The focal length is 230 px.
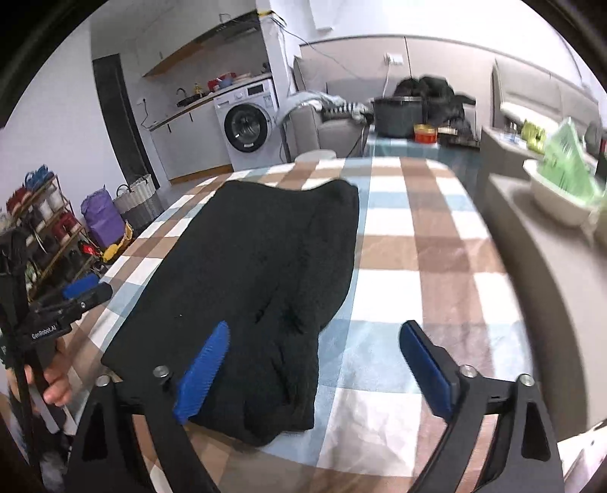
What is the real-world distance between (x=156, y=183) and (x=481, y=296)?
3.64 metres

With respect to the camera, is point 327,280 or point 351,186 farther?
point 351,186

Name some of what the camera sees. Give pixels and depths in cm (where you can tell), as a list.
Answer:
- grey ledge [550,281]
- dark pot [398,114]: 96.5 cm
- white bowl [558,201]
- red tin [425,133]: 88.1 cm

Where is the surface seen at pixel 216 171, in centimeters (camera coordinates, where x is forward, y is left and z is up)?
(251.2, 118.3, 112.2)

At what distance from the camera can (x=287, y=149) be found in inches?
80.46

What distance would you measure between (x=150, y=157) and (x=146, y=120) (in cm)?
56.3

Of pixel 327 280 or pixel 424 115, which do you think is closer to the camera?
pixel 327 280

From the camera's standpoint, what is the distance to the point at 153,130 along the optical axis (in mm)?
2237

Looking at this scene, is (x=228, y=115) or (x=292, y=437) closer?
(x=292, y=437)

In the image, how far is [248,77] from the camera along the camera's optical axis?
171.2cm

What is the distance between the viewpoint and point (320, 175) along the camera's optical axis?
48.8 cm

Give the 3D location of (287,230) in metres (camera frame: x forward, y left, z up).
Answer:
(0.305, 0.033, 0.043)

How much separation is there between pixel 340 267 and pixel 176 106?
3.44 m

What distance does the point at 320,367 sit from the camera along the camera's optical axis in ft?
0.61

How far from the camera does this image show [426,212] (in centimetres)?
32.2

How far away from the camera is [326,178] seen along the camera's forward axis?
0.47 metres

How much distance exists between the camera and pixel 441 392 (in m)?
0.06

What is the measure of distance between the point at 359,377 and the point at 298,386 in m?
0.05
